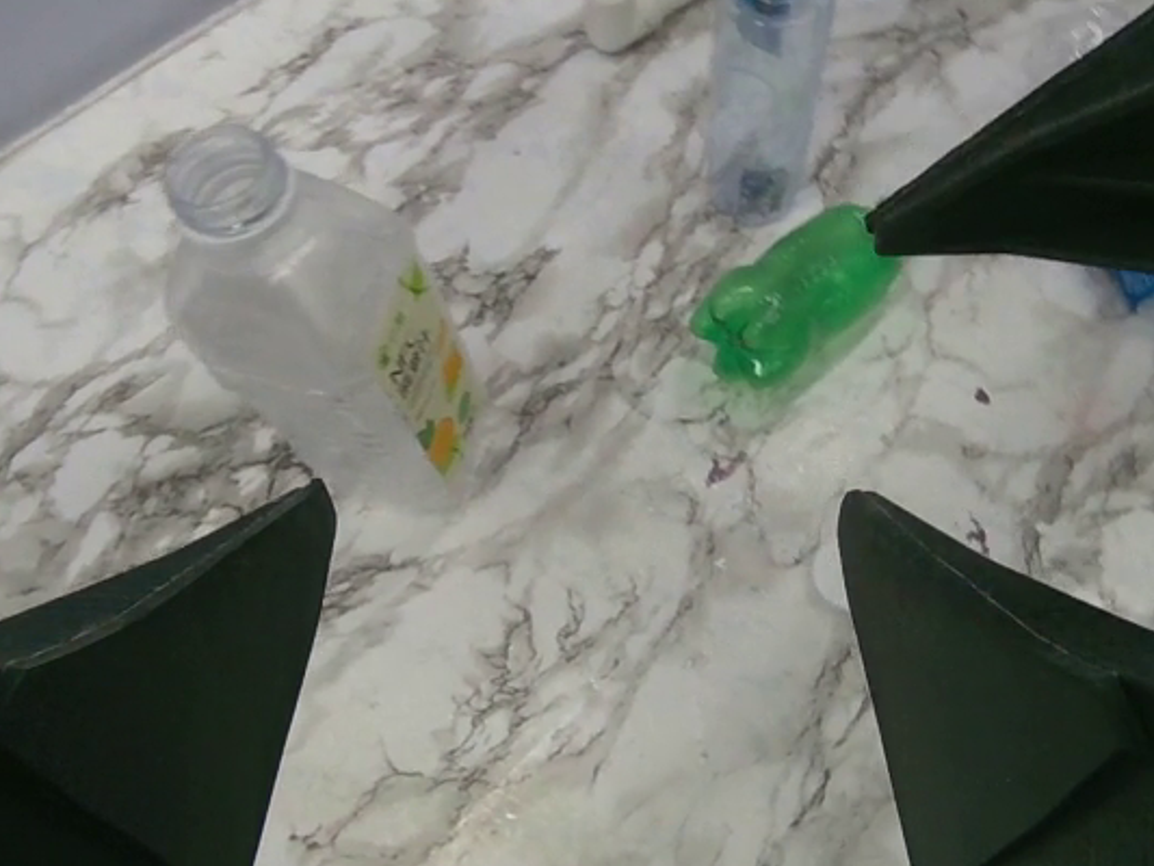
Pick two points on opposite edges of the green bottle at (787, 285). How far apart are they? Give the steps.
Physical span ≈ 5.5 cm
Edges: (766, 253), (824, 342)
Span in pixels = √((824 − 766)² + (342 − 253)²) = 106 px
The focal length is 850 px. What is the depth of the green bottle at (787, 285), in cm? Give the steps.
Distance = focal length × physical span / span in pixels = 850 × 5.5 / 106 = 44.1 cm
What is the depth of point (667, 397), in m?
0.473
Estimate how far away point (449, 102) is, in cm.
57.0
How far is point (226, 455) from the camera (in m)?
0.473
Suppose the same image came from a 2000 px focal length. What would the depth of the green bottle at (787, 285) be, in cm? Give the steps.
Distance = focal length × physical span / span in pixels = 2000 × 5.5 / 106 = 103.8 cm
